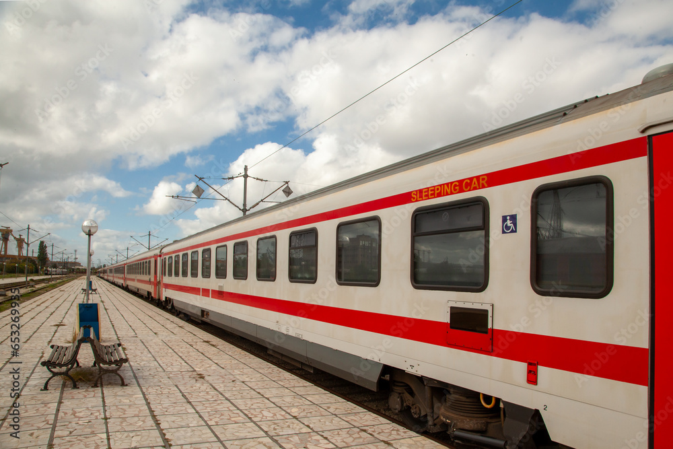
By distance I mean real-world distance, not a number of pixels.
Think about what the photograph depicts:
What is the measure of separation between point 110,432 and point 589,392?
4.53m

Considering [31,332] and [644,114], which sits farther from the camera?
[31,332]

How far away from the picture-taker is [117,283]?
52.5 meters

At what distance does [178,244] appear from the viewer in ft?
60.2

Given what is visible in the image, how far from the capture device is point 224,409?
17.8ft

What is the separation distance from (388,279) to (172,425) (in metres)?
2.93

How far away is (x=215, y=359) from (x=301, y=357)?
226 centimetres

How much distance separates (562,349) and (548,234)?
92 centimetres

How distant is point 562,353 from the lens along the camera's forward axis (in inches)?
134

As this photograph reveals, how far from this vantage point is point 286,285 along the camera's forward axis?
7.98 meters

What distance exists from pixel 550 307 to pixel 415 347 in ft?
5.50

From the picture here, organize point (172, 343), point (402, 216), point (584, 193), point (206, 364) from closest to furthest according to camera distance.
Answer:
point (584, 193)
point (402, 216)
point (206, 364)
point (172, 343)

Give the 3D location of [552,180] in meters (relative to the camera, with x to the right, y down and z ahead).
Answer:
(1.80, -0.37, 3.64)

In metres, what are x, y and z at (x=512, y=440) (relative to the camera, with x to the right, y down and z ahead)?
(1.52, 1.86, 3.76)

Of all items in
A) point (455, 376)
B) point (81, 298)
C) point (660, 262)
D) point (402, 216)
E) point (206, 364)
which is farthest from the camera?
point (81, 298)

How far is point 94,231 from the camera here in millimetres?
11453

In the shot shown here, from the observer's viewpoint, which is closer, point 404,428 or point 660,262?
point 660,262

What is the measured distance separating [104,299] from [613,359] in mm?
29013

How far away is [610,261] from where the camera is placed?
10.5 feet

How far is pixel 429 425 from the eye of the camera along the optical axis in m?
4.77

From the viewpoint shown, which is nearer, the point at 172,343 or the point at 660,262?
the point at 660,262

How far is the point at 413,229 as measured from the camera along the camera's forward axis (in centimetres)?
501

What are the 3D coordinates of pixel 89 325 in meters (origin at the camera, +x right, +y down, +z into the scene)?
(-4.71, 1.92, 8.32)
